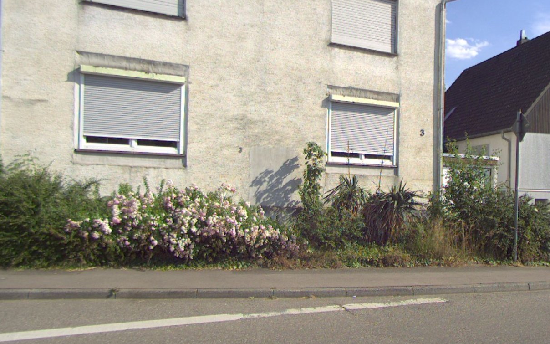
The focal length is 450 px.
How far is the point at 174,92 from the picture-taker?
384 inches

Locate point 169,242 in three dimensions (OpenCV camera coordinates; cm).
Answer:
(-168, 110, 749)

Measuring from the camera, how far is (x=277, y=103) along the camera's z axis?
10358 mm

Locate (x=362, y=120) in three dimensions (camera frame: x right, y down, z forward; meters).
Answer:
(2.19, -1.25, 11.06)

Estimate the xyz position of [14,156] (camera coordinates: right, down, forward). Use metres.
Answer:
(-4.55, -0.26, 8.57)

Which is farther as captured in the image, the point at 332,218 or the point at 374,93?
the point at 374,93

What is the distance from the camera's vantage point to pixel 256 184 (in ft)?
33.4

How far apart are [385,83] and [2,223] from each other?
850cm

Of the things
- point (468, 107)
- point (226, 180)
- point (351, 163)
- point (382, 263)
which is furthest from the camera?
point (468, 107)

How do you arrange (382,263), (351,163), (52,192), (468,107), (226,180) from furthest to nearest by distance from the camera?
(468,107), (351,163), (226,180), (52,192), (382,263)

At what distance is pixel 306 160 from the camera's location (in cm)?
1015

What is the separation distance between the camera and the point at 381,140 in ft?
36.9

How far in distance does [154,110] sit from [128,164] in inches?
45.8

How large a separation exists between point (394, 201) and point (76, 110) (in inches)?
251

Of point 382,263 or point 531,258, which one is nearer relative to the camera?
point 382,263

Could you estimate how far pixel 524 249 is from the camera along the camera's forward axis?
325 inches

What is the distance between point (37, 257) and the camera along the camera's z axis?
23.9ft

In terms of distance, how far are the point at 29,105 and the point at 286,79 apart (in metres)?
5.06

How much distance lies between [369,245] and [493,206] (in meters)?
3.08

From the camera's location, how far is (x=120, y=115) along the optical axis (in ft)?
30.9

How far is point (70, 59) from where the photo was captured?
362 inches

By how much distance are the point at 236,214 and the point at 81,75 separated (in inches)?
166

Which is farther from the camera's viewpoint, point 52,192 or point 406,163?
point 406,163
